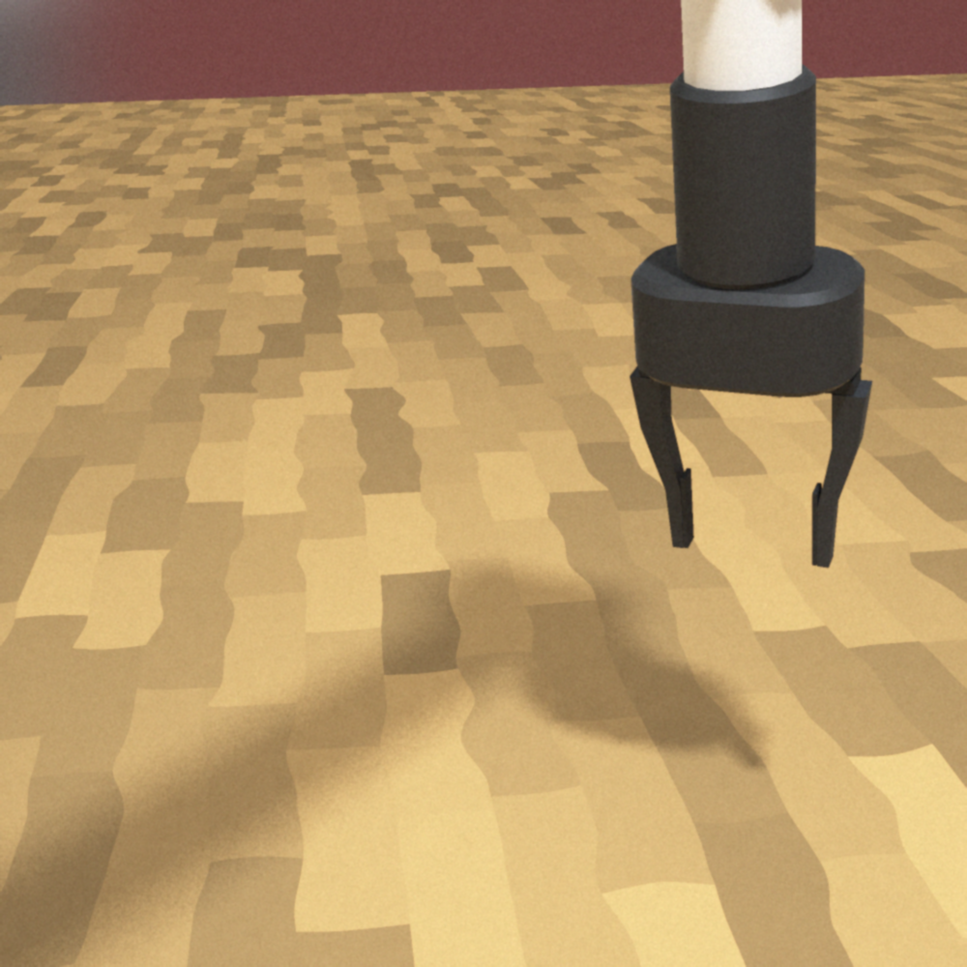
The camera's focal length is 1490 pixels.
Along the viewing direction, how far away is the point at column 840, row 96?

156.9 inches.

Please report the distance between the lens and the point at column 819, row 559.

24.1 inches, roughly.

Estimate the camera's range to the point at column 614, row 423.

50.6 inches.

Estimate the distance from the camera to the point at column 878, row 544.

It's about 39.8 inches away.

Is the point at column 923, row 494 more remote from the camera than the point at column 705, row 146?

Yes

